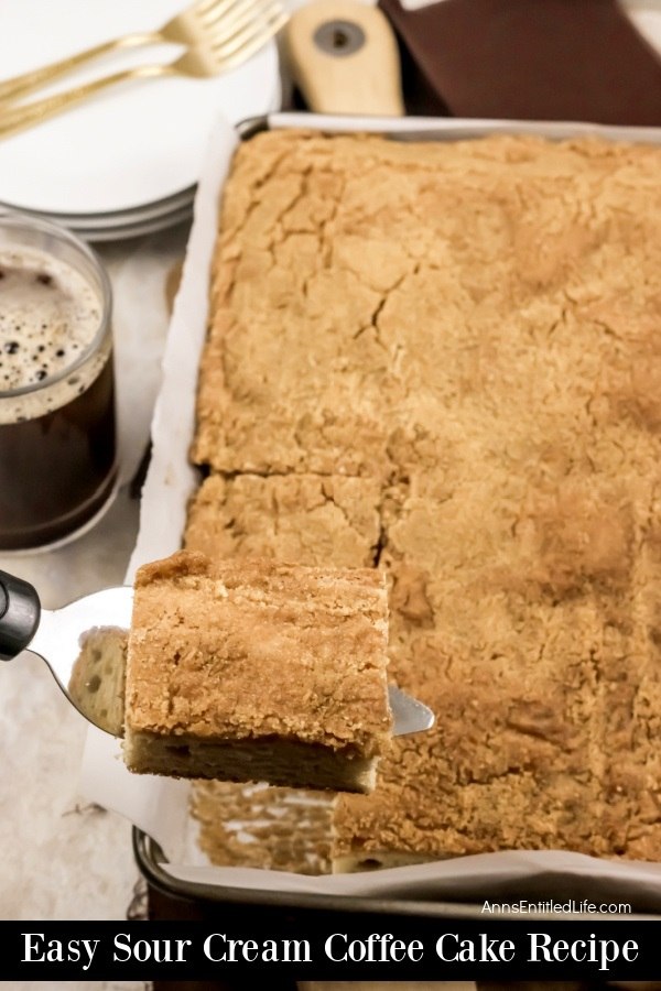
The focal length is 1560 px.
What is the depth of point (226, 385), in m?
0.497
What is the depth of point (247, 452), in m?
0.487
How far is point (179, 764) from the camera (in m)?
0.401
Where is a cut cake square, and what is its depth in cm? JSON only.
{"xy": [258, 674], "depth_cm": 38.8}
